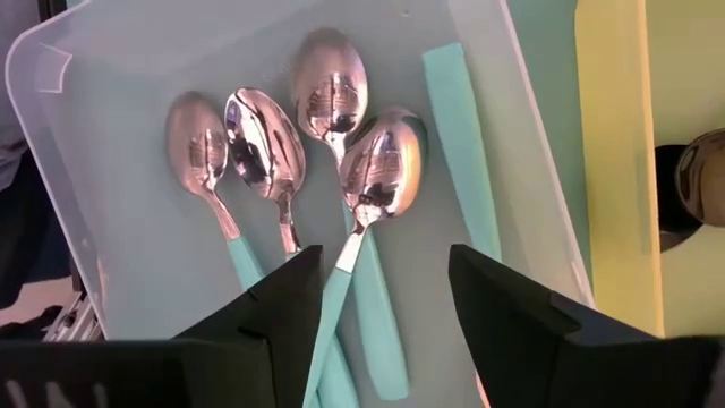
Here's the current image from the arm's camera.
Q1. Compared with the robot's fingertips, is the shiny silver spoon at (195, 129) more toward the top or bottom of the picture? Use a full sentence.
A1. The shiny silver spoon at (195, 129) is nearer the top of the picture than the robot's fingertips.

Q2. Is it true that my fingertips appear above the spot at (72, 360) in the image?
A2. Yes.

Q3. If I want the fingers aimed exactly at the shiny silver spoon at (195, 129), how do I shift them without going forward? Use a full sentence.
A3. To center the shiny silver spoon at (195, 129) on the tool axis, the gripper moves 9.7 centimetres to the left and 2.5 centimetres up.

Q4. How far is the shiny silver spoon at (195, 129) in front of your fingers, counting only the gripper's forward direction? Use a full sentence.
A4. Projected onto the approach axis, the distance from the fingertips to the shiny silver spoon at (195, 129) comes to 9.7 centimetres.

